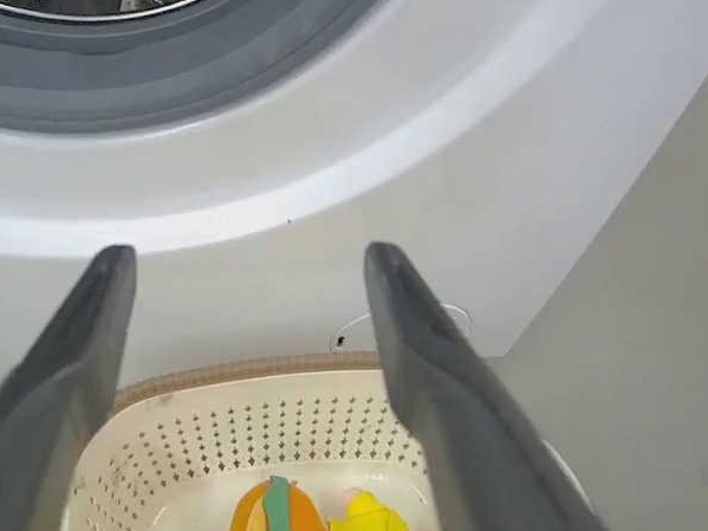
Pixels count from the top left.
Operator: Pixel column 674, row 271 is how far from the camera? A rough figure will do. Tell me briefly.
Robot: 683 millimeters.
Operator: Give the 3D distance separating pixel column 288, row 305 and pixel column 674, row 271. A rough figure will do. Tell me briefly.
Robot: Approximately 475 millimeters.
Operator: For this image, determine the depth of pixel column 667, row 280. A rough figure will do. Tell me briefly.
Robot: About 674 millimeters from the camera.
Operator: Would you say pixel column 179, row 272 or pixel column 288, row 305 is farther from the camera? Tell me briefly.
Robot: Pixel column 288, row 305 is further.
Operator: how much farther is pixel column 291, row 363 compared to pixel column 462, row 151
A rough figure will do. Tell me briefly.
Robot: Around 77 millimeters deeper.
